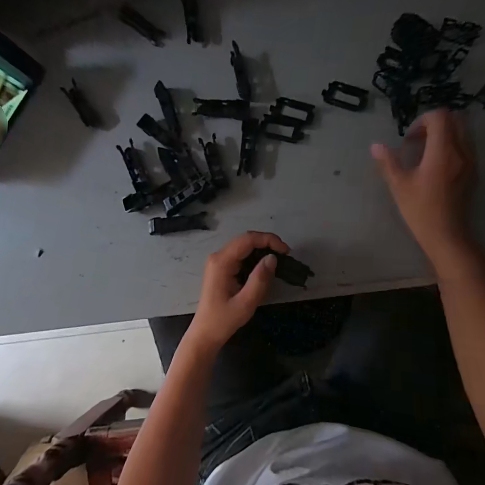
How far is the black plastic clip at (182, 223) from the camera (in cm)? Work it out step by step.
Edges: (148, 227), (205, 221)
Physical span ≈ 6.5 cm
Apparent span = √((205 - 148)² + (227 - 221)²) = 57 px
Focal length ≈ 320 px
Depth = focal length × physical span / apparent span = 320 × 6.5 / 57 = 36.5 cm
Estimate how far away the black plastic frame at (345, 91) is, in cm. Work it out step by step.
Edges: (322, 89), (367, 103)
Physical span ≈ 5.3 cm
Apparent span = √((367 - 322)² + (103 - 89)²) = 47 px
Depth = focal length × physical span / apparent span = 320 × 5.3 / 47 = 36.1 cm
